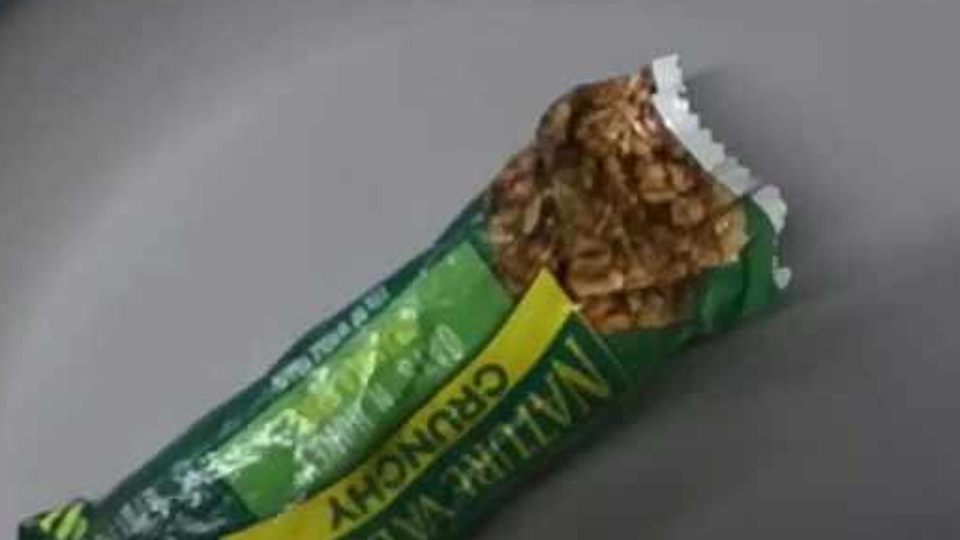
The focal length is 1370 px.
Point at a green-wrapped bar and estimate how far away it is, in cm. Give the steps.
Location: (407, 413)
Edge pixels: (348, 303), (497, 501)
Apparent span = √((497 - 348)² + (501 - 303)²) = 248 px
Actual span ≈ 3.9 cm
Distance from the camera = focal length × actual span / apparent span = 1370 × 3.9 / 248 = 21.5 cm
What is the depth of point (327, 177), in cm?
22.9
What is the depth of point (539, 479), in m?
0.24
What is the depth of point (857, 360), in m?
0.24
